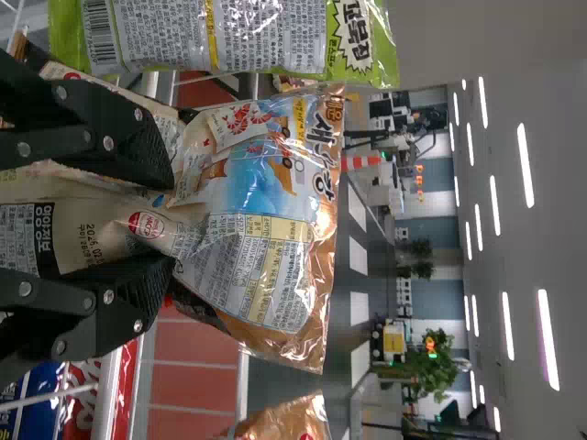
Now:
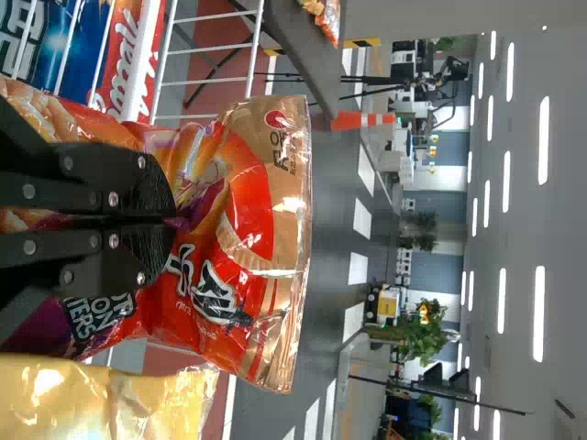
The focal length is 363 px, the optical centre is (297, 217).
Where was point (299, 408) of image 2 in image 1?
out of view
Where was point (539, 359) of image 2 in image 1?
[556, 387]
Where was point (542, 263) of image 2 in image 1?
[543, 285]
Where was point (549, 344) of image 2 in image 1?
[563, 368]
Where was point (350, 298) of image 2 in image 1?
[355, 339]
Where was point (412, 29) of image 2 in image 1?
hidden
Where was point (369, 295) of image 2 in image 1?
[373, 332]
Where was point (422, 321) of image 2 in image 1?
[430, 354]
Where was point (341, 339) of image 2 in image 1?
[350, 384]
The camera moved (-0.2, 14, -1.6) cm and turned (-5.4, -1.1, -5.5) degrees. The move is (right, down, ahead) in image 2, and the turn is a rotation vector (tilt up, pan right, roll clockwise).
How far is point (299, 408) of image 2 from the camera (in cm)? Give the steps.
Same point in image 1: out of view, so can't triangulate
Depth ≈ 368.3 cm
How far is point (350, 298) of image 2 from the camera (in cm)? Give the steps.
Same point in image 1: (355, 339)
Lens distortion: small
Without the rotation = (355, 339) rotated by (5.4, 1.1, 5.5) degrees = (350, 307)
Parallax in y = 307 − 298 = 9 px, too small to triangulate
Depth ≈ 555.0 cm
